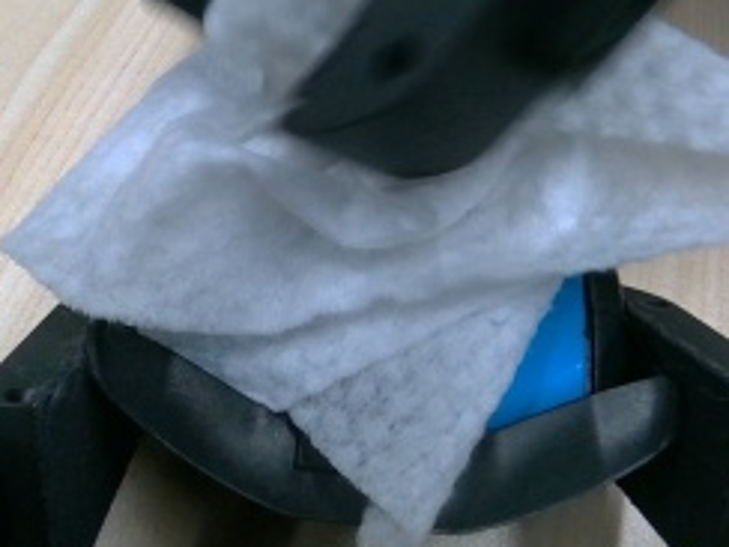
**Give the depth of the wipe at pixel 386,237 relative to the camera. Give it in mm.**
Around 57 millimetres

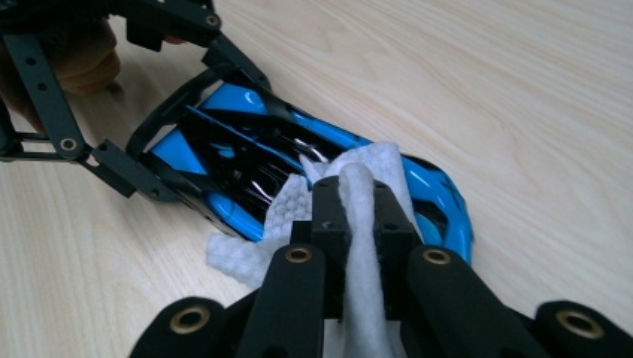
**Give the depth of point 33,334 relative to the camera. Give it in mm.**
Around 135 millimetres

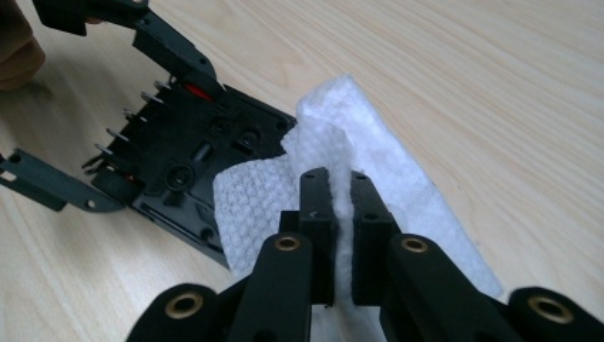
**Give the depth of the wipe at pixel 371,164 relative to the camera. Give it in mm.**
Around 99 millimetres

